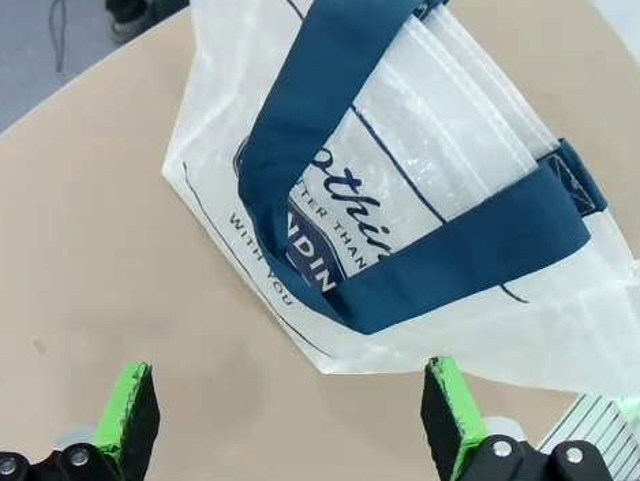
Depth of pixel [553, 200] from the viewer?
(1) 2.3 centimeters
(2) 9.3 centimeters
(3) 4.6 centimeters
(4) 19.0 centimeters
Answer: 4
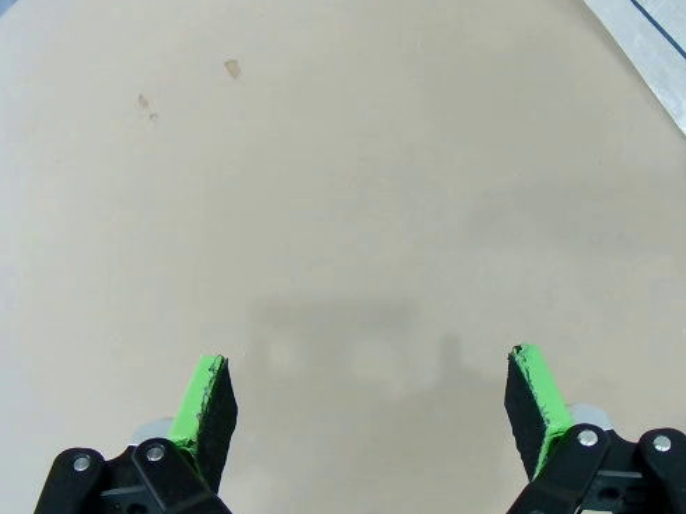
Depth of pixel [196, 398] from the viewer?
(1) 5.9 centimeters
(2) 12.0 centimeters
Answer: 2
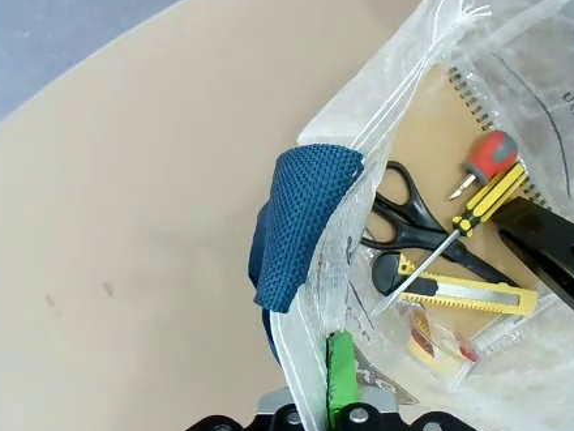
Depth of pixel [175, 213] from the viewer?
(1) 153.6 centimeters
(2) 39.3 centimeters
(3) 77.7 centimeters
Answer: 2
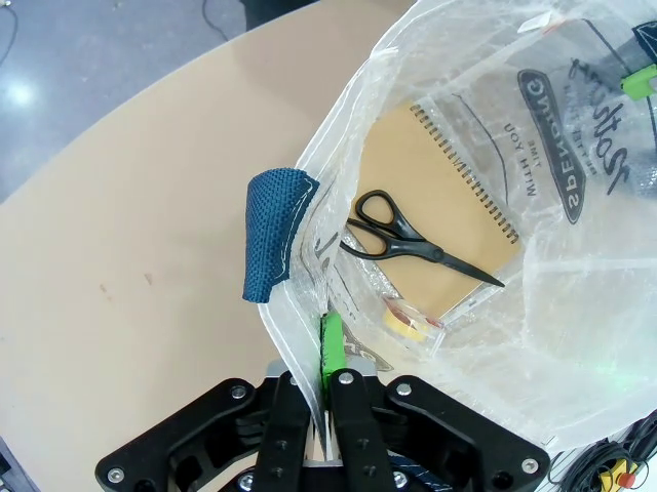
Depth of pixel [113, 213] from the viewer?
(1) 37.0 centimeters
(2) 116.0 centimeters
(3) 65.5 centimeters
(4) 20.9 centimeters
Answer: 1
